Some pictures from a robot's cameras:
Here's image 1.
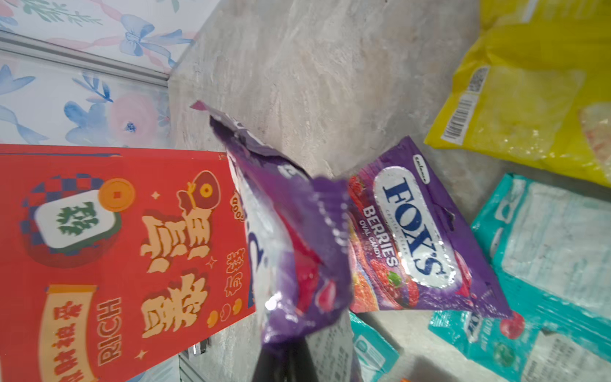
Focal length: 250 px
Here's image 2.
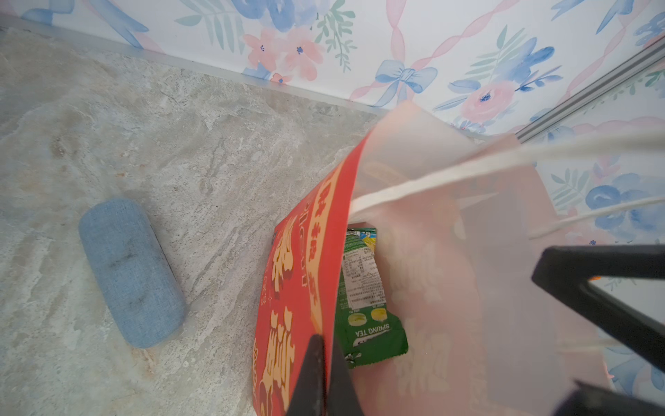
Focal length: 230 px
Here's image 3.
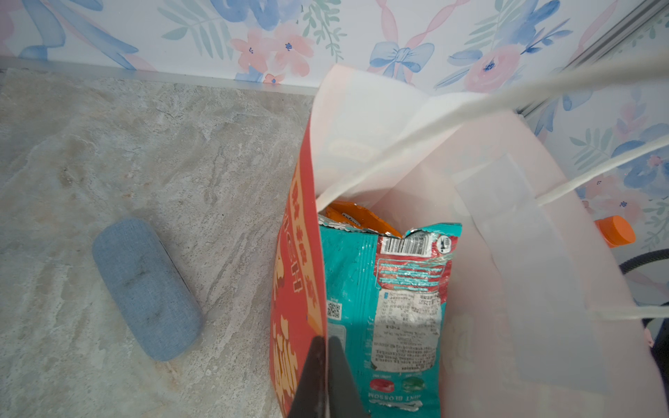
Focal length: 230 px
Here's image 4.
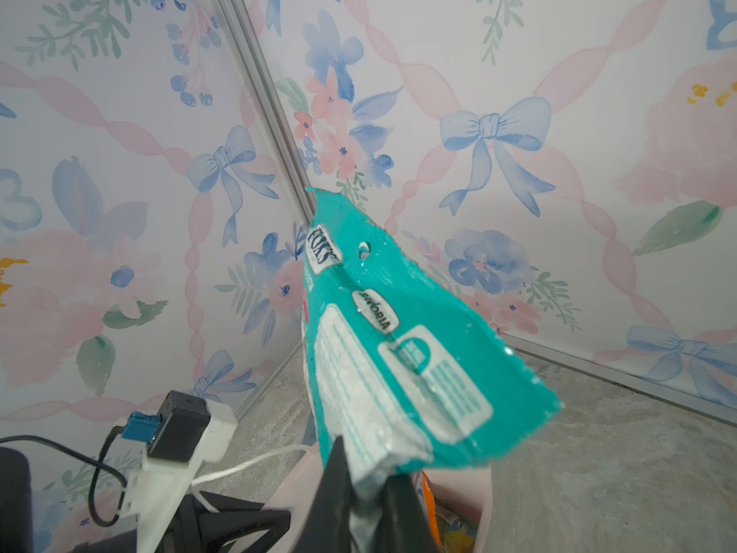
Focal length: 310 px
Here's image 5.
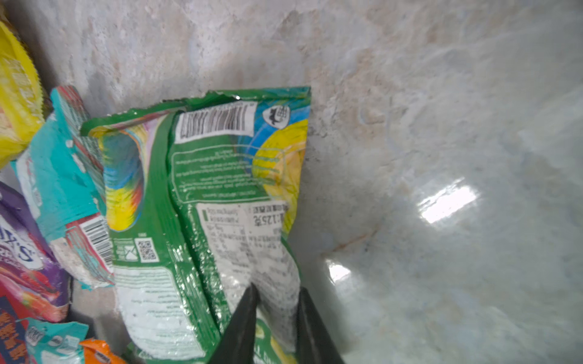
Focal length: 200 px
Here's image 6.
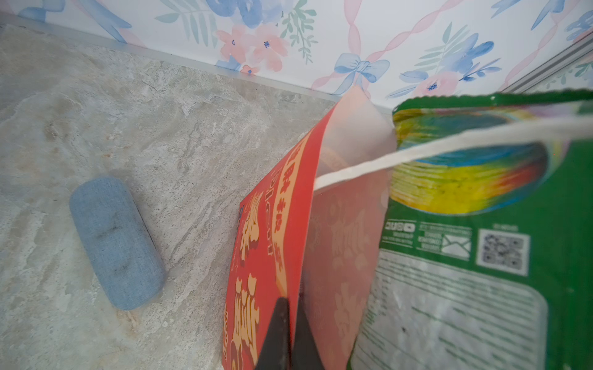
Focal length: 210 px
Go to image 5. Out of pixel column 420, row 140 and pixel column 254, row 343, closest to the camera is pixel column 254, row 343.
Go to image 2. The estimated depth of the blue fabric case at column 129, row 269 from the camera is 24 cm.
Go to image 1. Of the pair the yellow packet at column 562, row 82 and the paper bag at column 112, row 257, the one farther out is the paper bag.
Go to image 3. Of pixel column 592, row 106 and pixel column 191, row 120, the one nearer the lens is pixel column 191, row 120.
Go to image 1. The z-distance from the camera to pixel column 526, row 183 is 17 cm.
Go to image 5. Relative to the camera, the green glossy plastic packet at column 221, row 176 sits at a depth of 8 cm.
